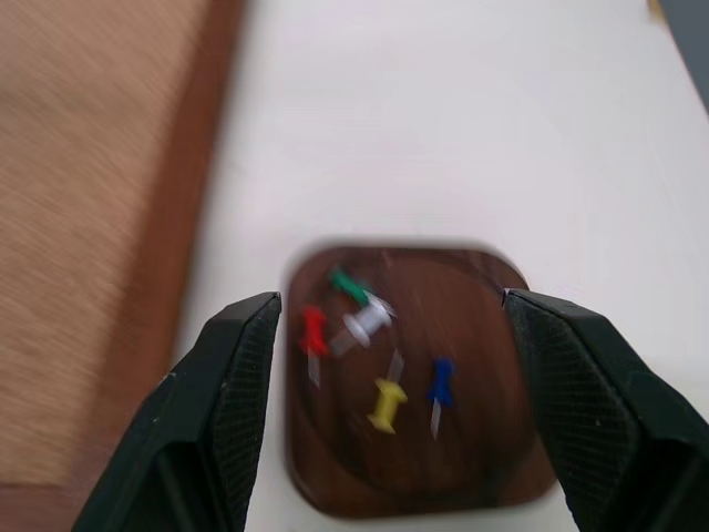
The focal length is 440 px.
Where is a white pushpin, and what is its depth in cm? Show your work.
Position in the image: (378, 313)
Opposite edges: (333, 352), (385, 302)
Span in pixels = √((385 - 333)² + (352 - 302)²) = 72 px
Physical span ≈ 2.5 cm
Distance = focal length · physical span / span in pixels = 440 · 2.5 / 72 = 15.3 cm
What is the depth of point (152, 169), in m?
0.158
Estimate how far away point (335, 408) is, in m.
0.131
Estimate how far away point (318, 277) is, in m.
0.149
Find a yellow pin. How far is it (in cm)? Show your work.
Position in the image: (392, 394)
Opposite edges: (382, 430), (393, 381)
Span in pixels = √((393 - 382)² + (430 - 381)²) = 50 px
Physical span ≈ 1.5 cm
Distance = focal length · physical span / span in pixels = 440 · 1.5 / 50 = 13.2 cm
